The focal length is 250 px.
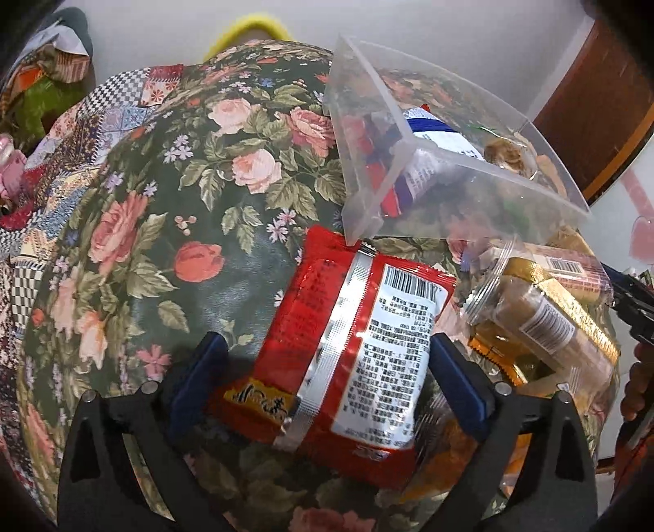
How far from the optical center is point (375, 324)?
100 mm

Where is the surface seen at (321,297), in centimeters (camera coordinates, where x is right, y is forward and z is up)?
(-0.3, 10.6, -1.4)

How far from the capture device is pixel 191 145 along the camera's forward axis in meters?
0.142

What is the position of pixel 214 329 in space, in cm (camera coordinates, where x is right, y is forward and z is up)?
(-5.5, 11.0, -3.1)

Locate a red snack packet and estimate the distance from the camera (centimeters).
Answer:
(347, 327), 9.9 centimeters

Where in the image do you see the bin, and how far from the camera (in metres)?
(449, 180), 0.094 metres

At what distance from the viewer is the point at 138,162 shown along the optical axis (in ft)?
0.461

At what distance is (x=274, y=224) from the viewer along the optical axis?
14.3cm

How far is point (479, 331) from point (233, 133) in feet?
0.687

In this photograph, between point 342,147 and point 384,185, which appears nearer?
point 384,185

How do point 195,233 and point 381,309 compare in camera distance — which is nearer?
point 381,309

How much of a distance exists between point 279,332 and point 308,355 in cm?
1.5

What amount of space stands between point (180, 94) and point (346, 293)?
35.2 centimetres

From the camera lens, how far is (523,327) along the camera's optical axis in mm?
93

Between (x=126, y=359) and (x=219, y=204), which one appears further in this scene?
(x=219, y=204)

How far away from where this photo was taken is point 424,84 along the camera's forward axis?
181mm

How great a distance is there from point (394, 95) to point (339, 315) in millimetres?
212

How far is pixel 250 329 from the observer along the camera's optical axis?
0.116m

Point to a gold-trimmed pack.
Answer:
(547, 323)

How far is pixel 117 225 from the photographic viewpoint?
12.0cm
